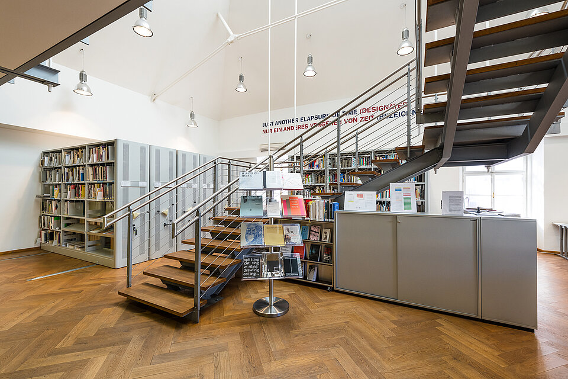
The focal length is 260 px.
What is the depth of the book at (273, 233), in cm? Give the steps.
Edge pixels: (274, 223), (274, 246)
Actual size ~ 24.7 cm
Size in pixels = 246 - 223 = 23 px
Distance from the camera = focal length * actual size / size in pixels = 260 * 24.7 / 23 = 279.2 cm
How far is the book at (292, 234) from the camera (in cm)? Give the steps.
Edge pixels: (292, 223), (292, 246)
Actual size ~ 24.9 cm
Size in pixels = 246 - 223 = 23 px
Distance from the camera = focal length * actual size / size in pixels = 260 * 24.9 / 23 = 281.5 cm
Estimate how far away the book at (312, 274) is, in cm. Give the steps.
Edge pixels: (313, 265), (311, 280)
Actual size ~ 23.0 cm
Size in pixels = sqrt((313 - 311)**2 + (280 - 265)**2) = 15 px
Distance from the camera = focal length * actual size / size in pixels = 260 * 23.0 / 15 = 398.7 cm
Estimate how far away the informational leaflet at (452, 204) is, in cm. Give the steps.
Edge pixels: (452, 190), (452, 215)
Actual size ~ 27.4 cm
Size in pixels = 215 - 190 = 25 px
Distance from the camera = focal length * actual size / size in pixels = 260 * 27.4 / 25 = 285.0 cm
